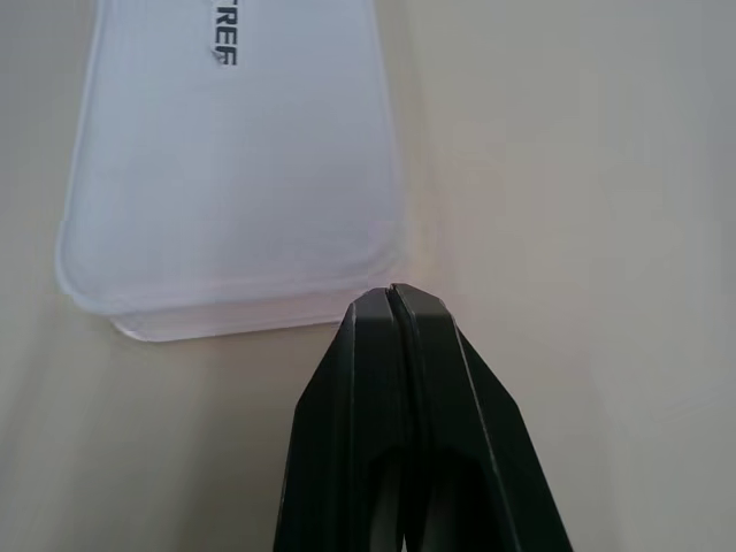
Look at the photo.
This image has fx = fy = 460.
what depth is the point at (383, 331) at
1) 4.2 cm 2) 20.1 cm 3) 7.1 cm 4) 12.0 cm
3
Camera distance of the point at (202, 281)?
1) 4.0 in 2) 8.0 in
1
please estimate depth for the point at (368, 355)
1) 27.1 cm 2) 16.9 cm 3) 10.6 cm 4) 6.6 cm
4
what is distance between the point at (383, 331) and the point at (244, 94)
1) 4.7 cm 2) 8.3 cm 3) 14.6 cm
2
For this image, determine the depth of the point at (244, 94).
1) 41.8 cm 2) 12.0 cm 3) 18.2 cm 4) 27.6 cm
2
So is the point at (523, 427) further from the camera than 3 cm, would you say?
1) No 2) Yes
2
